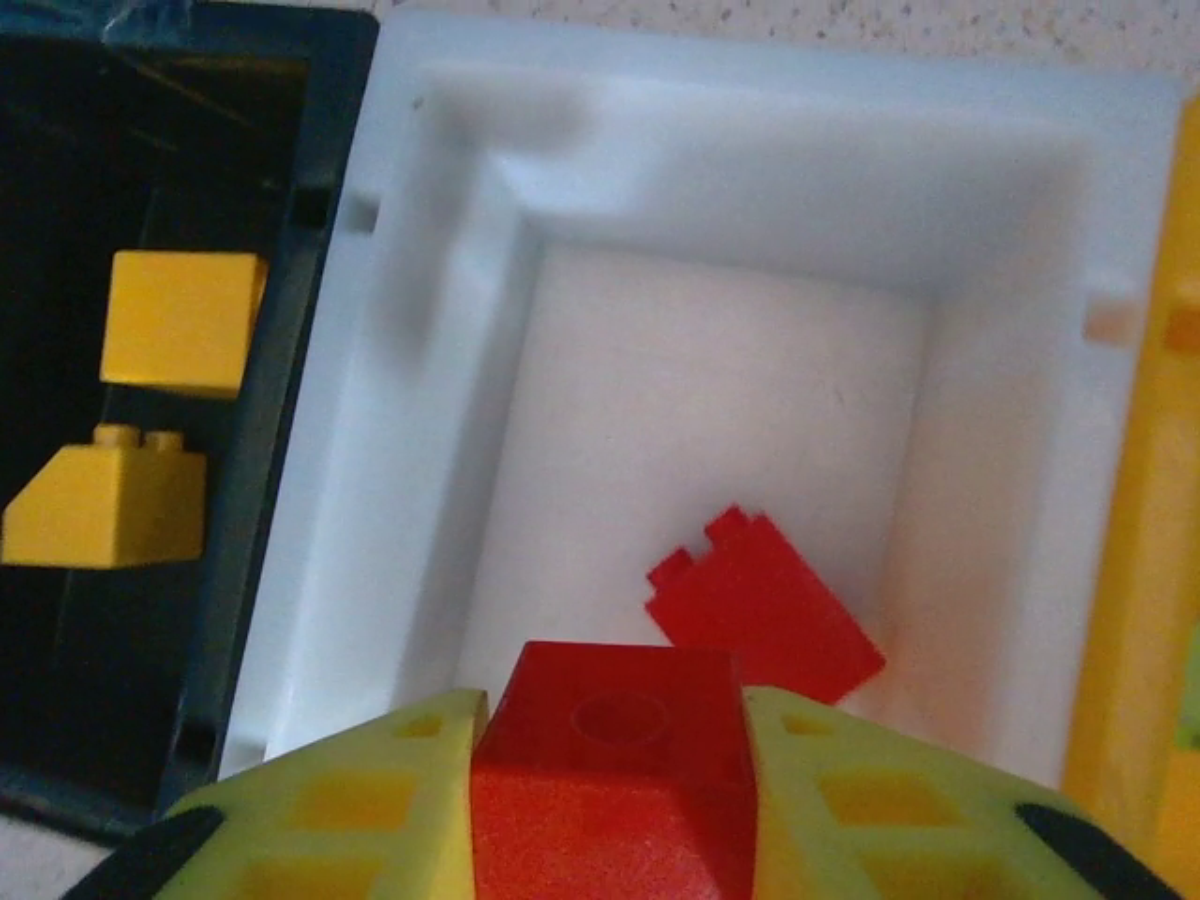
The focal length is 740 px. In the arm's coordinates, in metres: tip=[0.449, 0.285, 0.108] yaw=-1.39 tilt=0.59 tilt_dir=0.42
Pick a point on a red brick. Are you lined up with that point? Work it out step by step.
Red brick: pixel (614, 797)
Going straight down, the gripper lands at: (613, 730)
Gap right in the picture ~ 0.004 m
Gap up in the picture ~ -0.003 m
Picture right, in the arm's axes = (cos(yaw), sin(yaw)) = (cos(-1.39), sin(-1.39)) = (0.180, -0.984)
Picture up, in the arm's axes = (-sin(yaw), cos(yaw)) = (0.984, 0.180)
Move = gap right * picture right + gap up * picture up = 0.004 * (0.180, -0.984) + (-0.003) * (0.984, 0.180) = (-0.002, -0.004) m
New position = tip + move = (0.449, 0.285) + (-0.002, -0.004) = (0.447, 0.281) m
Distance to move = sqrt((-0.002)**2 + (-0.004)**2) = 0.004 m
Lined up (within 0.02 m)? 0.004 < 0.02, so yes
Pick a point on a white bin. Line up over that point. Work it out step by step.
White bin: pixel (441, 282)
Going straight down, the gripper lands at: (613, 730)
Gap right in the picture ~ -0.036 m
Gap up in the picture ~ 0.072 m
Picture right, in the arm's axes = (cos(yaw), sin(yaw)) = (cos(-1.39), sin(-1.39)) = (0.180, -0.984)
Picture up, in the arm's axes = (-sin(yaw), cos(yaw)) = (0.984, 0.180)
Move = gap right * picture right + gap up * picture up = -0.036 * (0.180, -0.984) + 0.072 * (0.984, 0.180) = (0.064, 0.048) m
New position = tip + move = (0.449, 0.285) + (0.064, 0.048) = (0.513, 0.333) m
Distance to move = sqrt(0.064**2 + 0.048**2) = 0.080 m
Already lined up (within 0.02 m)? 0.080 >= 0.02, so no
